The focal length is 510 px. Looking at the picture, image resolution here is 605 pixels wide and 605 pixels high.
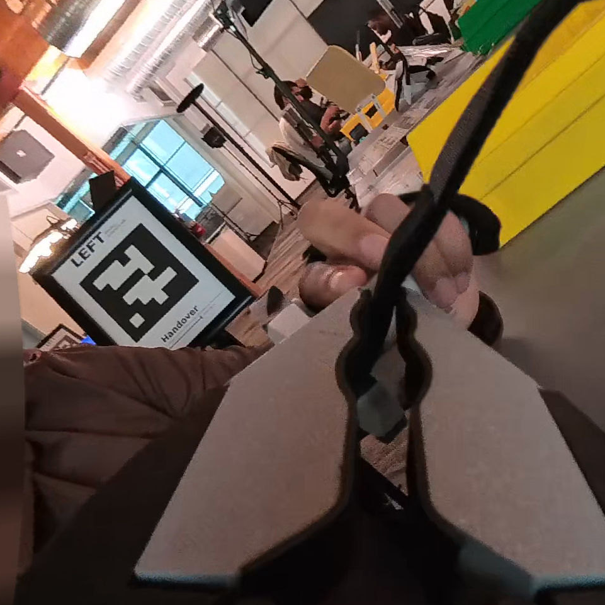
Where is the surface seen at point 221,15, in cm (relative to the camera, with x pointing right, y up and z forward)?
(-23.2, 90.1, 175.4)

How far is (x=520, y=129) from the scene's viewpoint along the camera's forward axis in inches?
16.08

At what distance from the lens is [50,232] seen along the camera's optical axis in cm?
242.9

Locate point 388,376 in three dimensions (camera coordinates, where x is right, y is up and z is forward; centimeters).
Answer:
(3.0, -2.6, 16.7)

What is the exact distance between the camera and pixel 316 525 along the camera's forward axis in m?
0.068

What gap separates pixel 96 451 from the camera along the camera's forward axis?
17.44 inches

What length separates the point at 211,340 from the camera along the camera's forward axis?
2.969 feet

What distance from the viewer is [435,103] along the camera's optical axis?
4.203 feet

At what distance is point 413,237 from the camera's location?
0.116 m

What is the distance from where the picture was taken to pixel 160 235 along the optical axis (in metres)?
0.938

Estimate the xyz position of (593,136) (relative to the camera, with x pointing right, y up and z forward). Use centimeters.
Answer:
(24.6, 13.7, 40.1)

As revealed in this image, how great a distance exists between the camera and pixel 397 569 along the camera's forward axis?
362 mm
